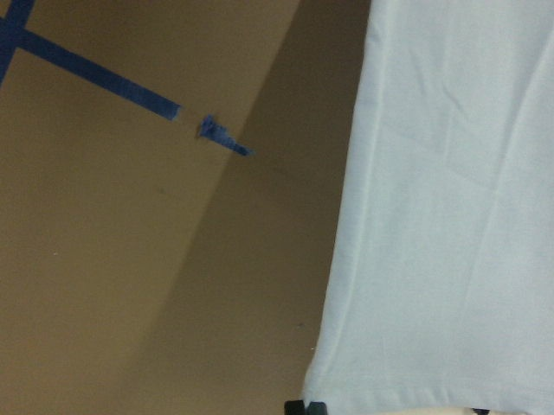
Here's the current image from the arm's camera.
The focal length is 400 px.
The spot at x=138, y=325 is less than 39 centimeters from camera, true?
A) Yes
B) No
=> A
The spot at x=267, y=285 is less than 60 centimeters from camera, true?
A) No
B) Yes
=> B
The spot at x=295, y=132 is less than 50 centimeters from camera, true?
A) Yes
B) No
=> A
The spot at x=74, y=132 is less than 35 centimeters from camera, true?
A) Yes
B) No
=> A
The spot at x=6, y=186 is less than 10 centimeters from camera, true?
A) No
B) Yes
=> A
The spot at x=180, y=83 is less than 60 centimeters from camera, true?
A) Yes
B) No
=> A
